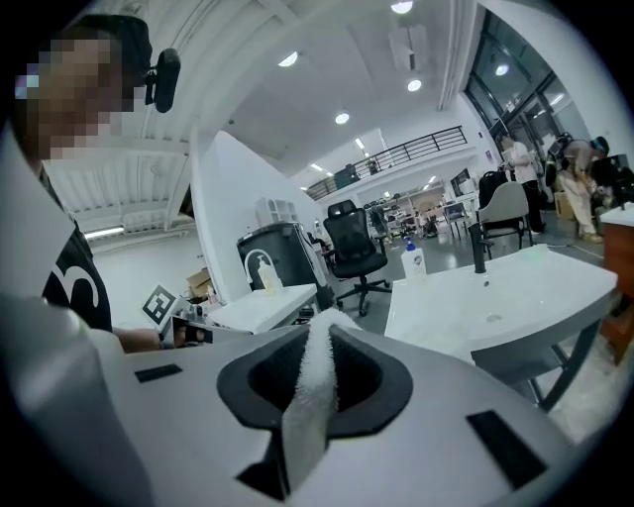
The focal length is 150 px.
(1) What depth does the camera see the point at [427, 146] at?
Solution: Approx. 4.17 m
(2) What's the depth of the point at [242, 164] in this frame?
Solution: Approx. 2.63 m
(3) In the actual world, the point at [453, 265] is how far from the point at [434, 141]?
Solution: Approx. 5.74 m
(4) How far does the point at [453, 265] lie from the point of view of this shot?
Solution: Approx. 1.51 m
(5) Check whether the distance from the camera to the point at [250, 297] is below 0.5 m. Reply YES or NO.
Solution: NO
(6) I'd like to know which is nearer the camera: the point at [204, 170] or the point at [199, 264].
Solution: The point at [204, 170]
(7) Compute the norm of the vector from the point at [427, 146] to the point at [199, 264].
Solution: Approx. 8.79 m
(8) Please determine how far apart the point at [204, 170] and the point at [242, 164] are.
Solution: Approx. 1.80 m
